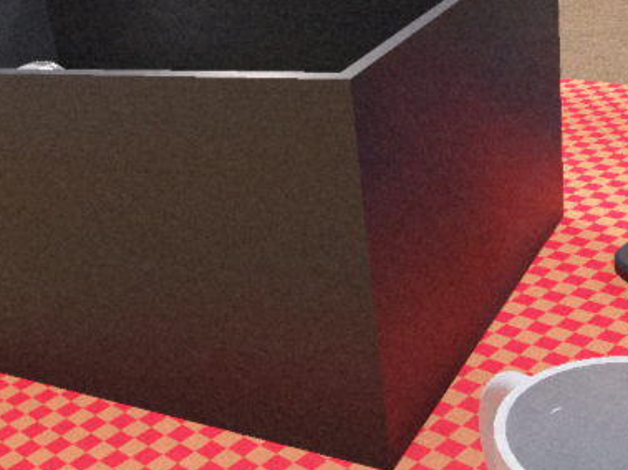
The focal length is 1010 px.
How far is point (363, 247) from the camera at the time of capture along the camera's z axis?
38.6 cm

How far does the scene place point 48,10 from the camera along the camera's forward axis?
0.74 m

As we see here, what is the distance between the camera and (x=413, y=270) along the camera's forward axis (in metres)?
0.43

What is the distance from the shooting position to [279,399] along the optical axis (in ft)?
1.45

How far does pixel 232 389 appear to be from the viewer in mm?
453

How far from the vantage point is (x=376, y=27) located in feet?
2.05

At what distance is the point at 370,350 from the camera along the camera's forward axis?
0.41 metres

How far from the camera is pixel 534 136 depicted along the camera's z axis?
562 millimetres

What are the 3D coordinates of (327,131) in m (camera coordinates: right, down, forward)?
(0.005, -0.038, 0.371)

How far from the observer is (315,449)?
17.49 inches

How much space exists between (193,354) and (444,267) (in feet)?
0.39

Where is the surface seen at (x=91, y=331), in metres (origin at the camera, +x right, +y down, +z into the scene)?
(-0.107, 0.047, 0.481)

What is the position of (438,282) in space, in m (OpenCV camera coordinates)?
(0.054, 0.021, 0.455)
